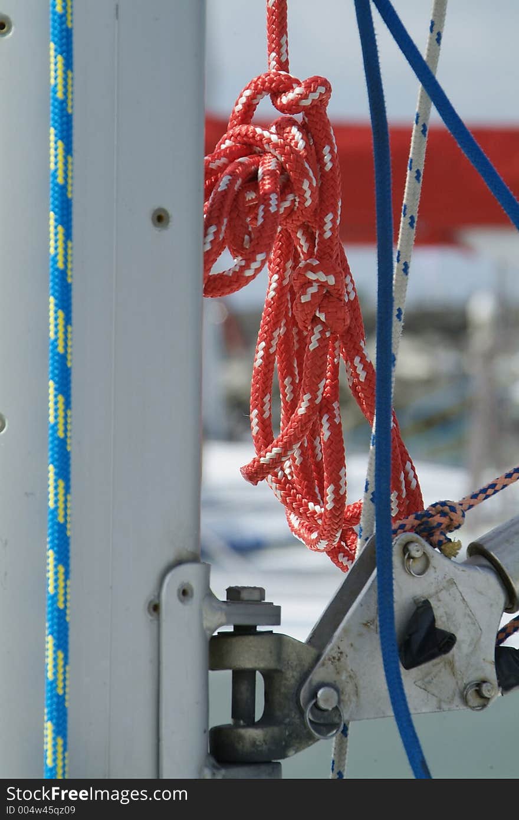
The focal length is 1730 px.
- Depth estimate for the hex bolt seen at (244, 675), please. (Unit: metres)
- approximately 1.33 m
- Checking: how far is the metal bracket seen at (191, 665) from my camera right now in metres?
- approximately 1.28 m
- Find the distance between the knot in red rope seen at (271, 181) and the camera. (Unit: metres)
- approximately 1.40 m
